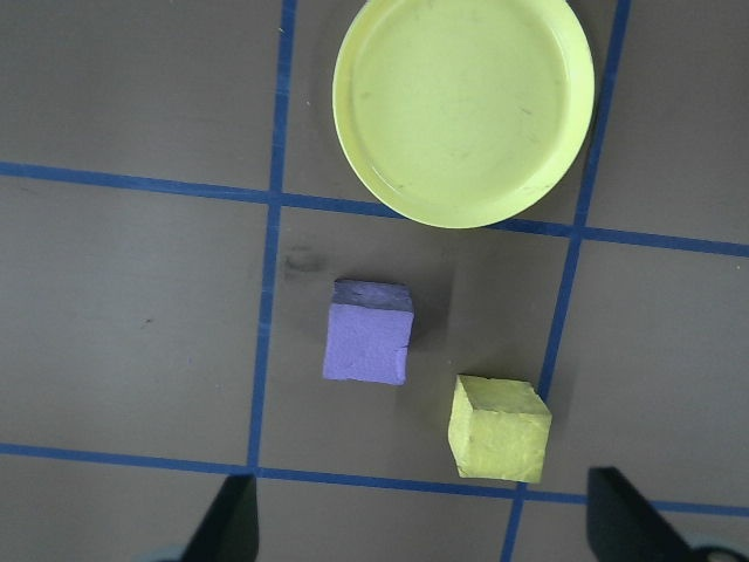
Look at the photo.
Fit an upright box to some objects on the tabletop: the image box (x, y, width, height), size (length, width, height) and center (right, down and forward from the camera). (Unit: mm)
purple cube: [323, 280, 91, 105], [62, 60, 66], [-5, 35, 417] mm
yellow cube: [448, 375, 103, 107], [68, 61, 63], [96, 115, 440] mm

